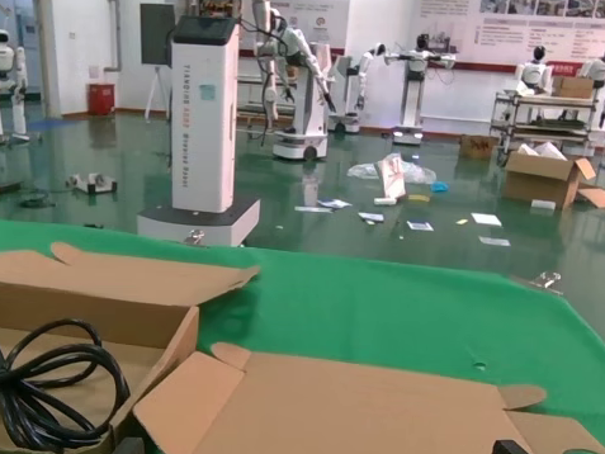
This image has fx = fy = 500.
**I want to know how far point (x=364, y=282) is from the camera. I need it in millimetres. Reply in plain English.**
In this image, the depth of point (x=364, y=282) is roughly 707 mm.

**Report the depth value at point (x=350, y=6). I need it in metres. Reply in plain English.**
Relative to the camera, point (x=350, y=6) sits at a depth of 6.65 m.

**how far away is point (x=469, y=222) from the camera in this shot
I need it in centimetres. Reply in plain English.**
Looking through the camera, point (x=469, y=222) is about 384 cm away.

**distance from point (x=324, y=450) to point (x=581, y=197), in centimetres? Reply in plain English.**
The actual distance between point (x=324, y=450) and point (x=581, y=197) is close to 521 cm.

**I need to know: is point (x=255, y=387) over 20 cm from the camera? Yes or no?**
yes

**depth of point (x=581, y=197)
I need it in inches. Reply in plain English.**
In camera coordinates, point (x=581, y=197) has a depth of 190 in.

